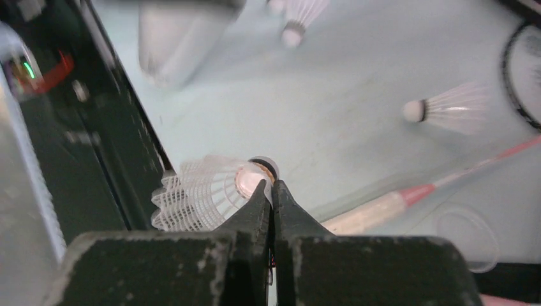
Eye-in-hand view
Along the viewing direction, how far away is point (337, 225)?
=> 27.6 centimeters or so.
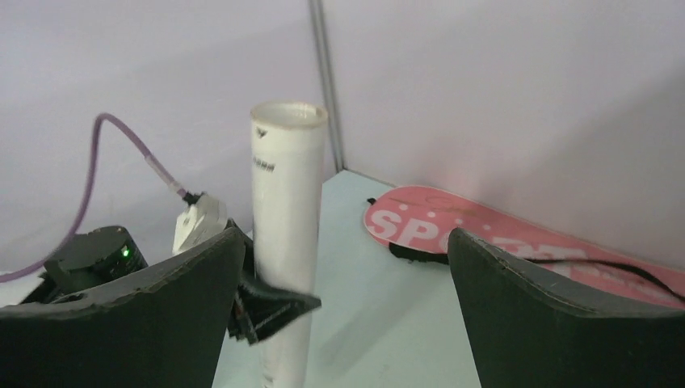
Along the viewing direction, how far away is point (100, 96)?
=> 62.4 centimeters or so.
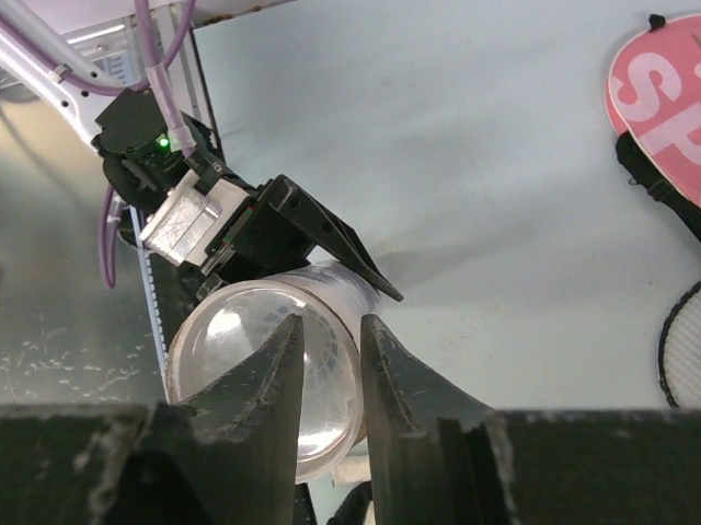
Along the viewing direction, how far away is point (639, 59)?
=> 61.8 centimeters or so.
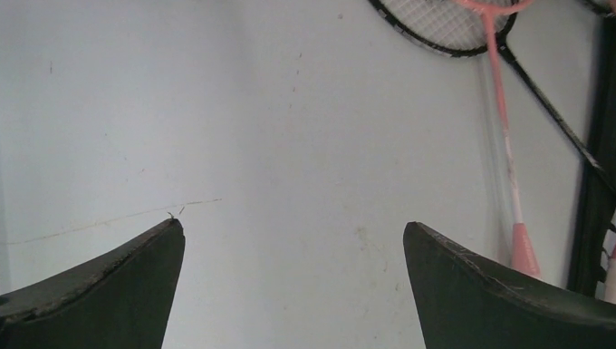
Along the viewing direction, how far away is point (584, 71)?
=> 44.7 centimeters or so.
